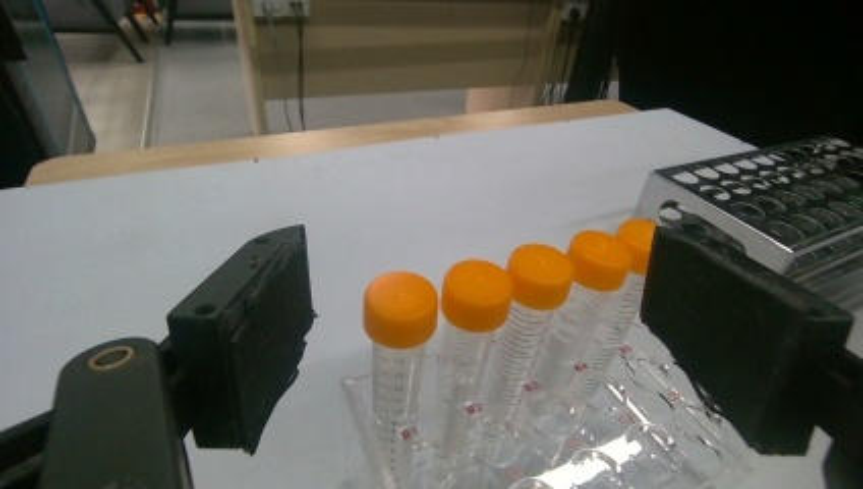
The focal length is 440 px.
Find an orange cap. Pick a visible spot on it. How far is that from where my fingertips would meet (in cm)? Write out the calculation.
Where the fingertips would meet: at (471, 269), depth: about 11.2 cm
Orange cap: at (399, 300), depth: about 11.9 cm
Forward = object depth - fingertip depth = 11.9 - 11.2 = 0.7 cm
Right of the fingertips: about -1.9 cm
Down from the fingertips: about 0.9 cm
Distance = sqrt(forward^2 + right^2 + down^2) = sqrt(0.7^2 + (-1.9)^2 + 0.9^2) = 2.2 cm
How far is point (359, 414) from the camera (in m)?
0.145
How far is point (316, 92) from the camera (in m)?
1.557
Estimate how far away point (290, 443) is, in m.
0.207
